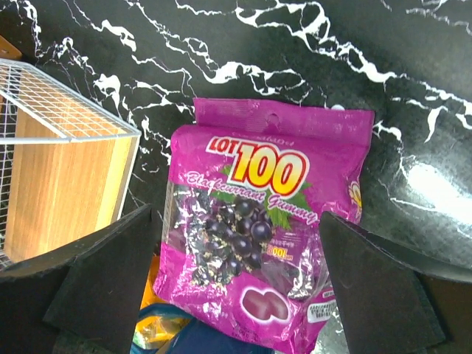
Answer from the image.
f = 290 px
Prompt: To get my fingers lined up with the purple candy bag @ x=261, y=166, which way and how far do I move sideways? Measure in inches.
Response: 0.6 in to the right

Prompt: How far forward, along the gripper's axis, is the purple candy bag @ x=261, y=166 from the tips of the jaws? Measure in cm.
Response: 4.3 cm

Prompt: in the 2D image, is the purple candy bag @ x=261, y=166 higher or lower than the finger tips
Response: higher

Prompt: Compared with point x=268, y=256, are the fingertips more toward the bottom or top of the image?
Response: top

